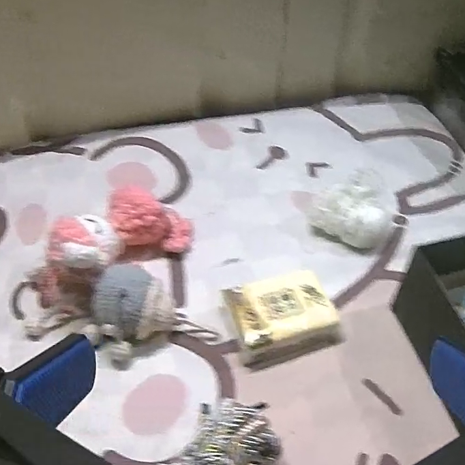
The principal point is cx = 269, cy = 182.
### Along the camera axes (x right, y down, z forward), how far is the yellow packet from the camera in each direction? Give signed values in cm.
1.4, 6.7, 35.7

### What is the position of the white fluffy ball in cm, measured from the camera along the axes x right, y down, z forward?
7.4, -0.7, 42.5

